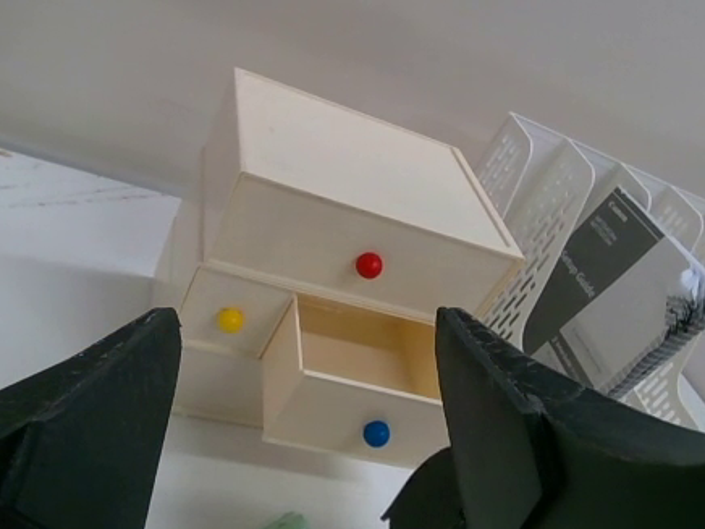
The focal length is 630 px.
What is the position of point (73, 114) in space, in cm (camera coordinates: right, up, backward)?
(-32.0, 17.3, -70.7)

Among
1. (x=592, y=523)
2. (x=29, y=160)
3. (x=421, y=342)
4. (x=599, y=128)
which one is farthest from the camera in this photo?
(x=599, y=128)

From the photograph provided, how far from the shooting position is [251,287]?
0.452 metres

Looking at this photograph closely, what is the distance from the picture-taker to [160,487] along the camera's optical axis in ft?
1.538

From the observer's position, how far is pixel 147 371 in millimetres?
124

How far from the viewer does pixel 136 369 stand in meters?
0.117

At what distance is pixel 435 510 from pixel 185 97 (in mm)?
579

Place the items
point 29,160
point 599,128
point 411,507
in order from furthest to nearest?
point 599,128
point 29,160
point 411,507

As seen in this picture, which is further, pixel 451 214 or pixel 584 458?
pixel 451 214

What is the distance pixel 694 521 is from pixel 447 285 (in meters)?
0.438

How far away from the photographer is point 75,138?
0.726 meters

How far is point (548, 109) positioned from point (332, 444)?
1.822 ft

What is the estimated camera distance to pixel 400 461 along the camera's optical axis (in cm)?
47.9

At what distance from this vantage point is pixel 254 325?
478 millimetres

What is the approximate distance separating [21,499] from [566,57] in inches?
31.91

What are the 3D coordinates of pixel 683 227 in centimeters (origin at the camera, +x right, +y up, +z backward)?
(41.0, 4.6, -79.6)

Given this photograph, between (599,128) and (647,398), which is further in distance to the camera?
(599,128)

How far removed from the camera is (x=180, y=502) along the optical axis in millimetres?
468

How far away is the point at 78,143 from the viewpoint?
73.0 cm

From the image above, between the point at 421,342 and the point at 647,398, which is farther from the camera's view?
the point at 647,398

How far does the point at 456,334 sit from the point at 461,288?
37.0 centimetres

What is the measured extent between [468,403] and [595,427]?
0.041 m

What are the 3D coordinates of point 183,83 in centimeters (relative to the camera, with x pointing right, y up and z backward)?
(-19.3, 20.6, -70.8)
